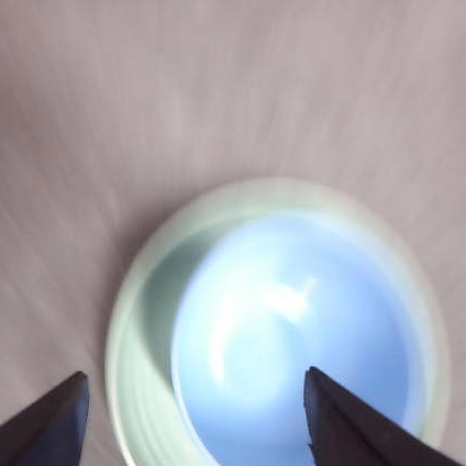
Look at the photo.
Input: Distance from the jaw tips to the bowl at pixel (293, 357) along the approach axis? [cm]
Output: 16.7
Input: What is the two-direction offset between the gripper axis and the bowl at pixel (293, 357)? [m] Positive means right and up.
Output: [+0.059, -0.093]
